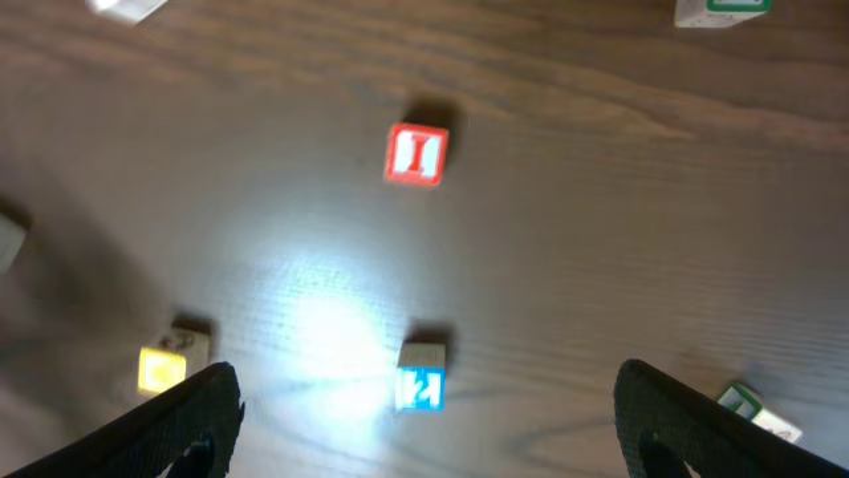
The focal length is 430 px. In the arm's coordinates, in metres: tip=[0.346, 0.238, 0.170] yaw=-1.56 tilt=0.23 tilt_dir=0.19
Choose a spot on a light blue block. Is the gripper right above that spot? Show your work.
Light blue block: at (419, 380)
Spot straight below the gripper: (434, 234)
Offset right in the picture ≈ -0.008 m
Offset up in the picture ≈ -0.086 m
Picture right, in the arm's axes = (cos(yaw), sin(yaw)) = (cos(-1.56), sin(-1.56)) = (0.011, -1.000)
Picture up, in the arm's axes = (-sin(yaw), cos(yaw)) = (1.000, 0.011)
Move = offset right × picture right + offset up × picture up = -0.008 × (0.011, -1.000) + (-0.086) × (1.000, 0.011) = (-0.086, 0.007) m
Target = tip + move = (0.346, 0.238) + (-0.086, 0.007) = (0.260, 0.245) m
Distance to move = √((-0.086)² + 0.007²) = 0.086 m
Lined up (within 0.02 m)? 0.086 ≥ 0.02, so no
